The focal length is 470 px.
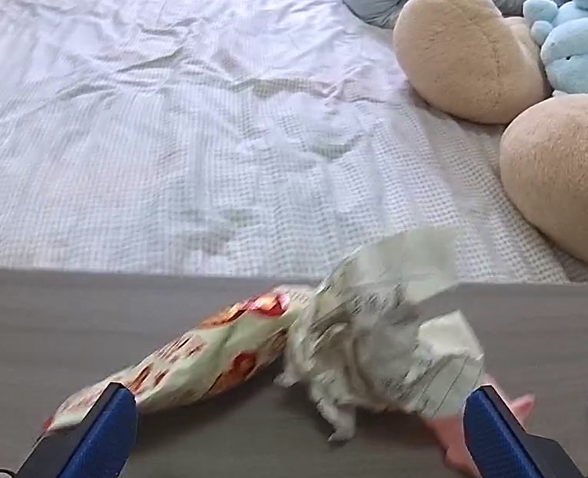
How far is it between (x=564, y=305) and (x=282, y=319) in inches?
7.22

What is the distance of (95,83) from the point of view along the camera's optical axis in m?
0.556

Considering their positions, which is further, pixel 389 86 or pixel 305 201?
pixel 389 86

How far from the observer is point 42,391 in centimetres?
17.1

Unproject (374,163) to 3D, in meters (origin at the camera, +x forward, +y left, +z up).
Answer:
(0.508, -0.089, 0.083)

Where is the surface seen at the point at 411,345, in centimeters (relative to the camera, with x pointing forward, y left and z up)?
(13.8, -3.6, -3.2)

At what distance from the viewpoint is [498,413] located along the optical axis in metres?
0.097

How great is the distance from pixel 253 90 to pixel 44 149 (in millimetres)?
275

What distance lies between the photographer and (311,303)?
164mm

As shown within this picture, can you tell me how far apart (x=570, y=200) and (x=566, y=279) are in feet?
0.288

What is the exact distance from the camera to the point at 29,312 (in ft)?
0.644

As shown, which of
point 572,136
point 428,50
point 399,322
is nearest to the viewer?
point 399,322

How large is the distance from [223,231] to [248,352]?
239 millimetres

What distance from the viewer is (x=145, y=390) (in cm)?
14.4

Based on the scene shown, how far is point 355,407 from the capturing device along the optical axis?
177 millimetres

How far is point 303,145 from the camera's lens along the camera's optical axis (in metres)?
0.510

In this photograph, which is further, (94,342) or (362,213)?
(362,213)

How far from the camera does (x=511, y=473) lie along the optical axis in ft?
0.272

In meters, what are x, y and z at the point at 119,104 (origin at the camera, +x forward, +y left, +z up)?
(0.522, 0.209, 0.163)

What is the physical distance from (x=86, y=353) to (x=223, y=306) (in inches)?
2.66

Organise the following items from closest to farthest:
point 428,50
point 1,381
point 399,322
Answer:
point 399,322 < point 1,381 < point 428,50

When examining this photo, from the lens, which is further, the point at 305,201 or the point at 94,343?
the point at 305,201

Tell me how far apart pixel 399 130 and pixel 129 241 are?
0.362m
